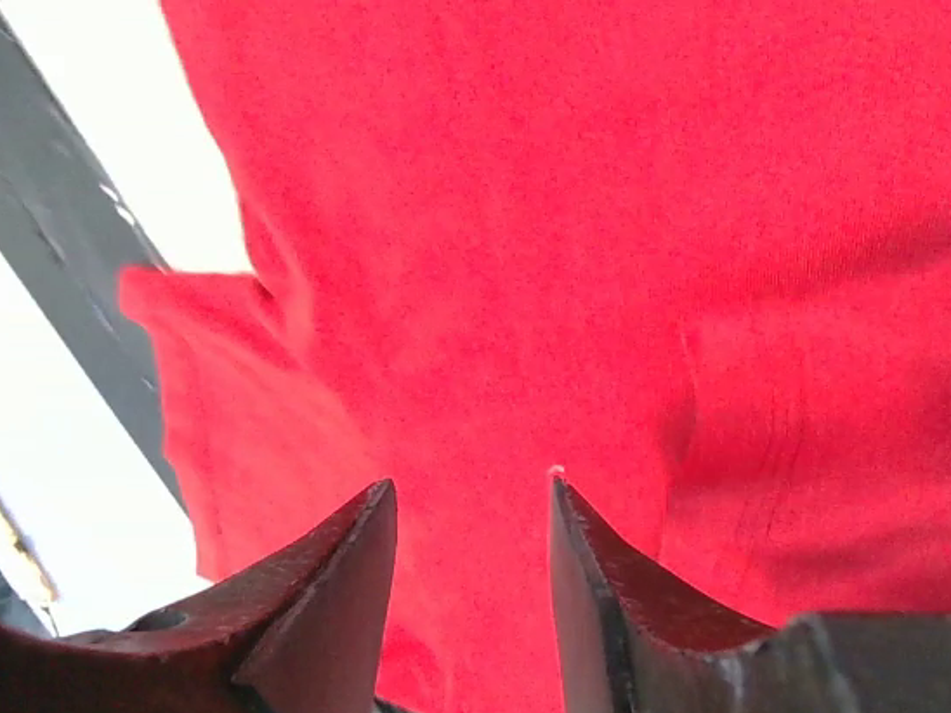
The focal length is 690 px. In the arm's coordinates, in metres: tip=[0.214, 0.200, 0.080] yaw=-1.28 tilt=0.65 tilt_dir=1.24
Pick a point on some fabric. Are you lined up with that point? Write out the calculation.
Fabric: pixel (691, 252)
Where the gripper would land if it went straight down: (599, 380)
Offset right in the image: about 0.022 m
Offset up in the image: about 0.041 m
Image right, in the arm's axes = (cos(yaw), sin(yaw)) = (cos(-1.28), sin(-1.28)) = (0.287, -0.958)
Image up, in the arm's axes = (-sin(yaw), cos(yaw)) = (0.958, 0.287)
Move = offset right * image right + offset up * image up = 0.022 * (0.287, -0.958) + 0.041 * (0.958, 0.287) = (0.046, -0.009) m
Goal = tip + move = (0.214, 0.200) + (0.046, -0.009) = (0.260, 0.191) m
Distance to move = sqrt(0.046^2 + (-0.009)^2) = 0.047 m
Lined up (within 0.02 m)? 0.047 >= 0.02, so no
